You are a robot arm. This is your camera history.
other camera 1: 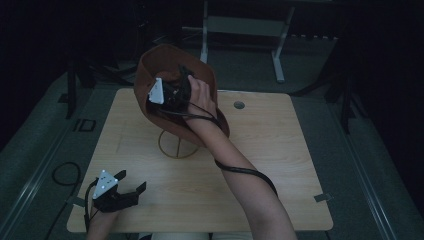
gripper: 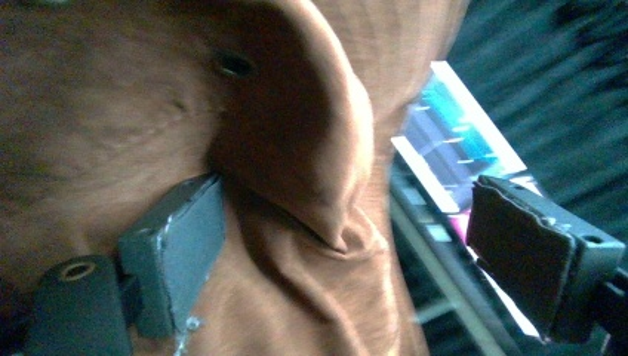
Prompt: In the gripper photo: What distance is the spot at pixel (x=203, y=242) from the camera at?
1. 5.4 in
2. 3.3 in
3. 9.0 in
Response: 2

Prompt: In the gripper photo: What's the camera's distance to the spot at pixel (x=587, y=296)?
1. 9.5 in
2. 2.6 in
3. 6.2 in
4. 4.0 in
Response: 2

